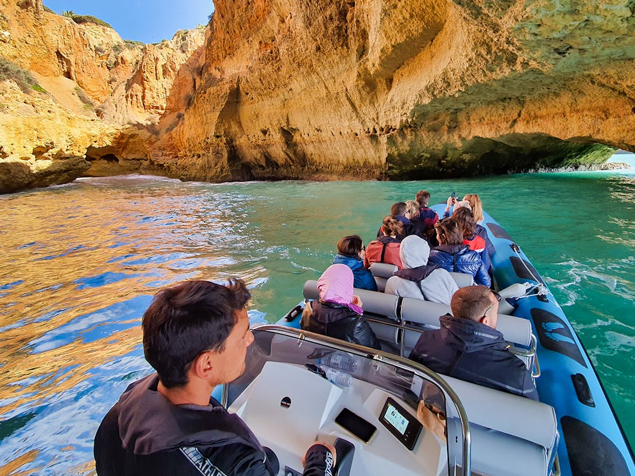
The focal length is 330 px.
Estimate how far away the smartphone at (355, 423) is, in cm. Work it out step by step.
Edges: (338, 414), (372, 436)
Physical size across the view ≈ 16.5 cm
Size in the image = sqrt((372 - 338)^2 + (436 - 414)^2) = 40 px
Depth = focal length * physical size / size in the image = 330 * 16.5 / 40 = 136.1 cm
